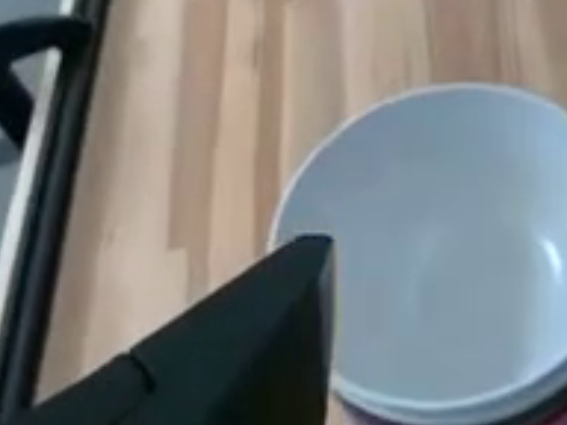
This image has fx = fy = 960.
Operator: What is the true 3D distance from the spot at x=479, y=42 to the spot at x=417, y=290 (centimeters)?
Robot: 24.7 centimeters.
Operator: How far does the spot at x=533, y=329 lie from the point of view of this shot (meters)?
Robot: 0.422 meters.
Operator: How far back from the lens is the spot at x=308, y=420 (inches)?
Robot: 3.7 inches.
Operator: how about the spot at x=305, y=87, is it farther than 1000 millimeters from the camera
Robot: No.
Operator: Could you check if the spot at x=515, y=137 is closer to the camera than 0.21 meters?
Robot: No.
